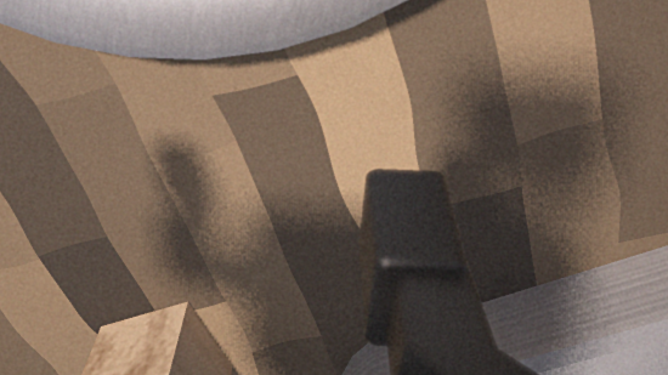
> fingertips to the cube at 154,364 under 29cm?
yes
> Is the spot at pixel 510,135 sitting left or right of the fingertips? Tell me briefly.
The answer is right.
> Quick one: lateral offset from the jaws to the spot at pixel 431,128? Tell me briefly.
5.9cm to the right, roughly.
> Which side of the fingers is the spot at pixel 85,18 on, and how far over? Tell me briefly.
2.8cm to the left to line up with the spot at pixel 85,18.
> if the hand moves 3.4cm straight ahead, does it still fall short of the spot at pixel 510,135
yes
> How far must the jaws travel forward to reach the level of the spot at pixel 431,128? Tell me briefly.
Estimated 7.8cm.
